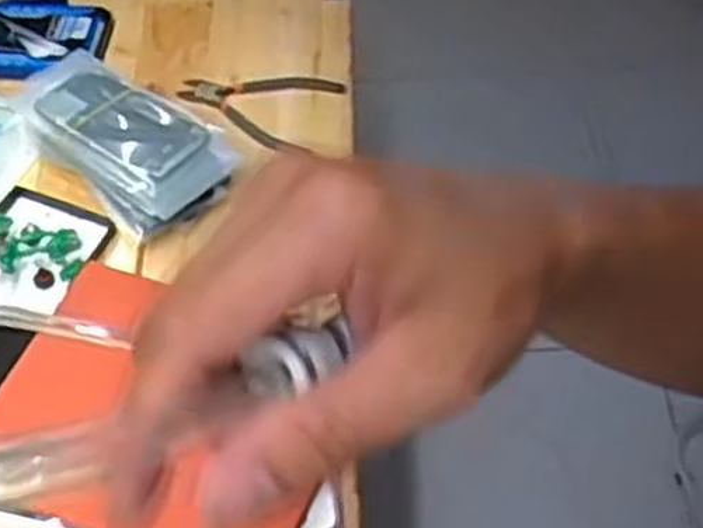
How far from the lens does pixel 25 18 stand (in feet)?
3.344

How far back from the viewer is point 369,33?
1.827 m

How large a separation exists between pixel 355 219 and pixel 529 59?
1694 millimetres

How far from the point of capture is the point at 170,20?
1025 mm

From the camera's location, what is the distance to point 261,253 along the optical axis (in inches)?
9.40

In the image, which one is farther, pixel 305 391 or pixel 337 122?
pixel 337 122

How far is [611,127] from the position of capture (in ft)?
6.224

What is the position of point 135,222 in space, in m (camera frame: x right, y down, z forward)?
(-0.175, -0.034, 0.871)

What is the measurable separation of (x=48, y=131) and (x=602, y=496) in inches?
35.65

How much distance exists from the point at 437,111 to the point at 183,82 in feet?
3.085

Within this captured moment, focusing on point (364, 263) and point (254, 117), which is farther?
point (254, 117)

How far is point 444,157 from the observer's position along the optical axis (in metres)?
1.911

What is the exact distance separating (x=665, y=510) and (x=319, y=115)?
0.782 m

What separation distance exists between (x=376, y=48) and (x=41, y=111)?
0.993m

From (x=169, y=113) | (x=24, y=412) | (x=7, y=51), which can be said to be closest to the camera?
(x=24, y=412)

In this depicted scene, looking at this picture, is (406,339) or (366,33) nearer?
(406,339)

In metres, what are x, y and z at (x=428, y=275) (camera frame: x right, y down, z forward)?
(0.018, 0.003, 0.253)

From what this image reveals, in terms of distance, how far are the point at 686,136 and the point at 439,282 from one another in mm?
1739

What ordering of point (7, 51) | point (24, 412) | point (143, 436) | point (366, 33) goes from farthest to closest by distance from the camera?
point (366, 33)
point (7, 51)
point (24, 412)
point (143, 436)

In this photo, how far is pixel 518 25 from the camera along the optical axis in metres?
1.834

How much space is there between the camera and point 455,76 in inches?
73.69

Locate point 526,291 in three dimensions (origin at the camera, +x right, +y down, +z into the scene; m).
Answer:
(0.045, 0.007, 0.274)

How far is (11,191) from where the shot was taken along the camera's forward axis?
91.5cm
